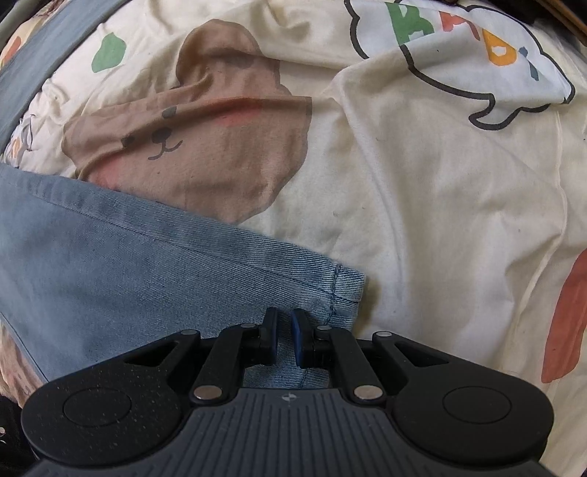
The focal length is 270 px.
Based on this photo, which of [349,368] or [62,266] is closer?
[349,368]

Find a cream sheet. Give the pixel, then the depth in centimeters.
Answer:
[440, 219], 12.0 centimeters

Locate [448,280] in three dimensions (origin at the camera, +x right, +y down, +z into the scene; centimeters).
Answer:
(8.0, 1.5, 12.0)

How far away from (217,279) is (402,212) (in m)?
0.097

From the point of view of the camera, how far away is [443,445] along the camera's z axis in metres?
0.036

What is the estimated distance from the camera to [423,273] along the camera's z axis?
0.125m

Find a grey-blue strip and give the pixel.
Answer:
(44, 62)

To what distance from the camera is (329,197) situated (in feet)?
0.430

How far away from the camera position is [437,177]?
120mm

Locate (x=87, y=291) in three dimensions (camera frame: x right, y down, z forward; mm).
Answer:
(-136, 28, 144)

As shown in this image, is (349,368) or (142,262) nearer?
(349,368)

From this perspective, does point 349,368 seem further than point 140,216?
No

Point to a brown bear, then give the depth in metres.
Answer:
(206,146), 0.153 metres

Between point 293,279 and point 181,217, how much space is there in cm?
6.9

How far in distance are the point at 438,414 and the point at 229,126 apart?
0.173m

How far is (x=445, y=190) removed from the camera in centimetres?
11.9

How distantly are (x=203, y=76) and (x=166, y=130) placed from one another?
0.162 ft

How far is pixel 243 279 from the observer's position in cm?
13.4

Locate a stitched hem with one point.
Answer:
(345, 289)

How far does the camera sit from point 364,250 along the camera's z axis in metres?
0.127

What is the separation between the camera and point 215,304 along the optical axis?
0.135m
